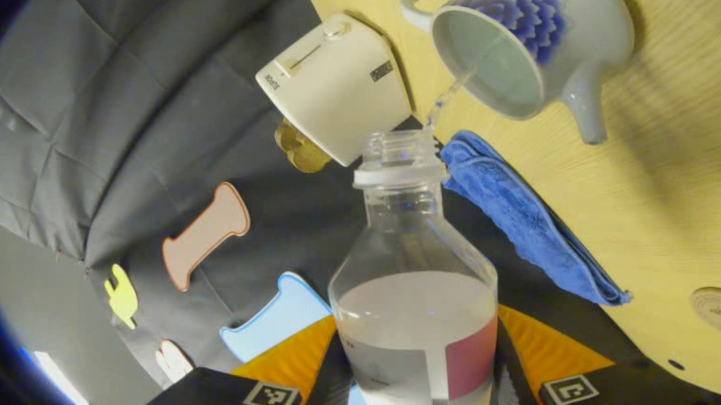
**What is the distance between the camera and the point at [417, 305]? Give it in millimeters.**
85 mm.

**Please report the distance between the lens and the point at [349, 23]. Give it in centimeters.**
32.7 cm.

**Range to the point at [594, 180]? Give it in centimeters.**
21.7 cm.

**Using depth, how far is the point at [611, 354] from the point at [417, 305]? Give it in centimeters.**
70.0 cm.

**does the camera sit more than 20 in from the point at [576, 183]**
No.

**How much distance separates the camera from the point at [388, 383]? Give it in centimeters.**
8.9 cm.

